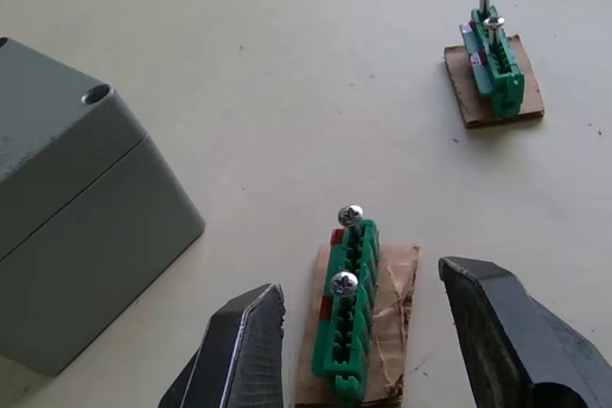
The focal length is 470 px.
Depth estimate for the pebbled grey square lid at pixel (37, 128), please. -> Approximately 11.1 centimeters
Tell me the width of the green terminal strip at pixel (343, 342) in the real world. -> Approximately 1.3 centimeters
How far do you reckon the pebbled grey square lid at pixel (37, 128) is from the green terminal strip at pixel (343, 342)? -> Approximately 8.9 centimeters
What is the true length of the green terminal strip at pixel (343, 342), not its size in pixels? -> Approximately 4.4 centimeters
